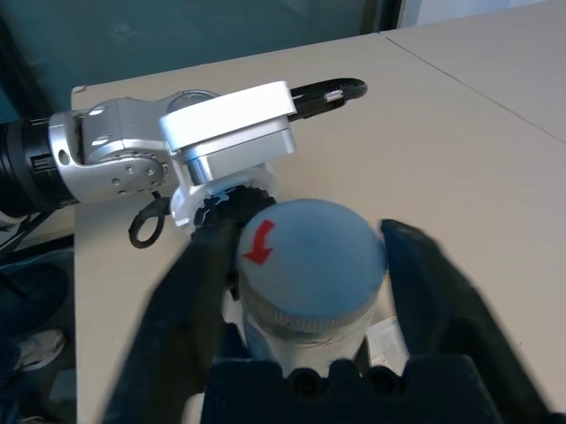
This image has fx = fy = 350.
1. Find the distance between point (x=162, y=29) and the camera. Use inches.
About 34.0 inches from the camera.
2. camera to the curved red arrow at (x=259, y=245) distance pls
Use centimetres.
12.2 centimetres.
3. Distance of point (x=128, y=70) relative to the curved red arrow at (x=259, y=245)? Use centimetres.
The distance is about 93.5 centimetres.
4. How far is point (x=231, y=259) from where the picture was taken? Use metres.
Close to 0.116 metres.
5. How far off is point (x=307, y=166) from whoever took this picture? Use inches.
Its depth is about 18.2 inches.
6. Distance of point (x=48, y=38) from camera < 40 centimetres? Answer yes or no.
no
